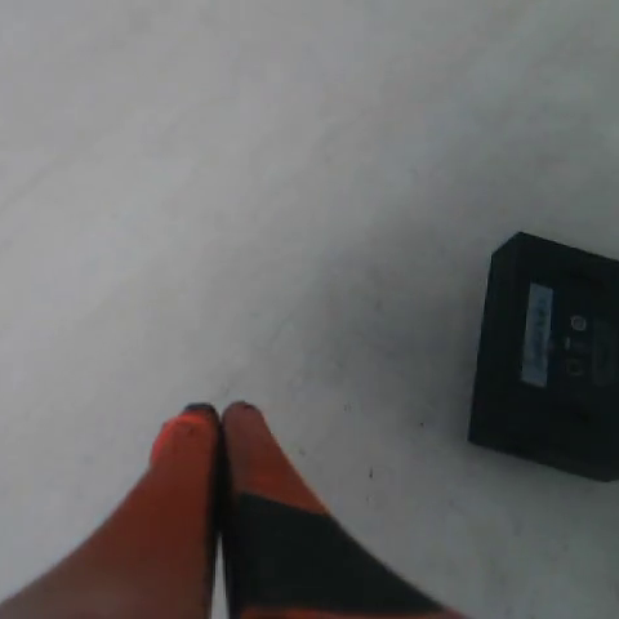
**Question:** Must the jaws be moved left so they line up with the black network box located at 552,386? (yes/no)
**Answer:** no

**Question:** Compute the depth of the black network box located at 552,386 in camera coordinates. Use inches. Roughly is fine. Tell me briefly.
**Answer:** Looking through the camera, the black network box located at 552,386 is about 9 inches away.

